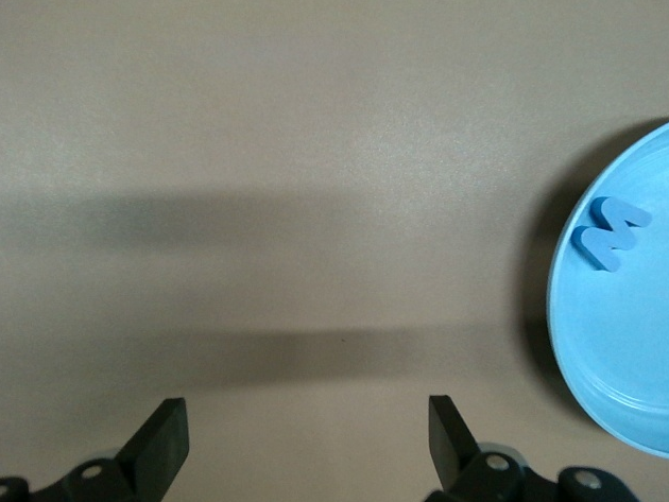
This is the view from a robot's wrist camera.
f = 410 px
Q1. Is pixel (200, 215) out past 52 cm from the camera? Write 1 for yes and 0 for no.
A1. 0

Q2. how about pixel (618, 344), is it farther than 18 cm from the camera
Write 1 for yes and 0 for no.
A2. 1

Q3. How far into the scene is pixel (43, 115), counting from the camera? Use a full sentence.
A3. The estimated depth of pixel (43, 115) from the camera is 21.6 cm.

Q4. i need the depth for pixel (312, 400)
Use a full sentence.
A4. Pixel (312, 400) appears at a camera distance of 24.4 cm.

